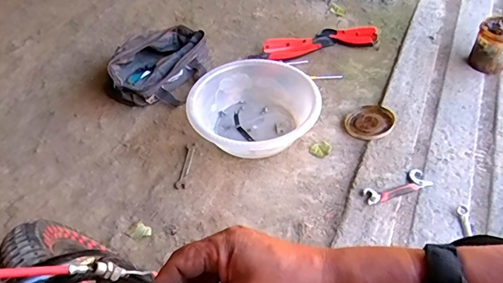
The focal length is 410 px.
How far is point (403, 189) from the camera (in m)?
0.948
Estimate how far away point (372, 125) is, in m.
1.104
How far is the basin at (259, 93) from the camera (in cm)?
111.6
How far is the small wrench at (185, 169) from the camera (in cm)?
105.8
